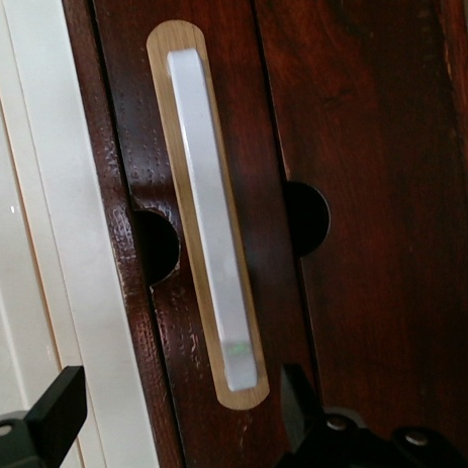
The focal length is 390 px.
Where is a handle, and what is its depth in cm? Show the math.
Pixel: (177, 42)
Edge pixels: (171, 21), (244, 409)
Size in the image = sqrt((244 - 171)^2 + (409 - 21)^2) = 395 px
Actual size ≈ 20.4 cm
Depth = focal length * actual size / size in the image = 390 * 20.4 / 395 = 20.1 cm
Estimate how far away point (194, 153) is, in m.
0.169
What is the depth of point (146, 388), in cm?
21.2
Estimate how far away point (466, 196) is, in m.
0.209
